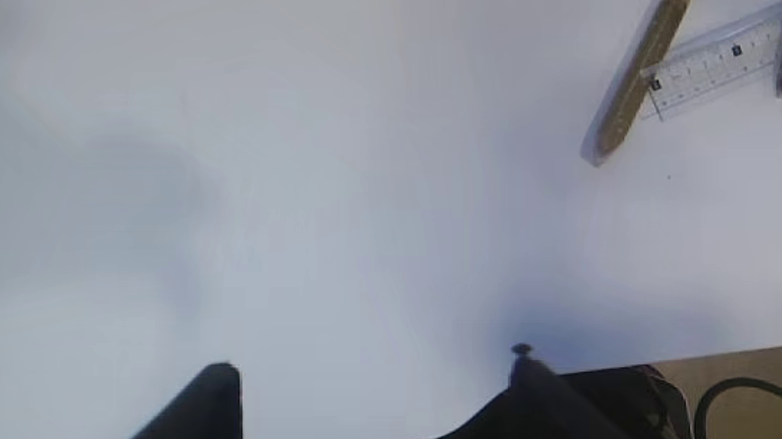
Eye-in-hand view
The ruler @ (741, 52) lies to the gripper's right.
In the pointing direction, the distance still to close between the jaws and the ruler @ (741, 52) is 0.299 m.
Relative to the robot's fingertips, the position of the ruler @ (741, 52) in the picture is higher.
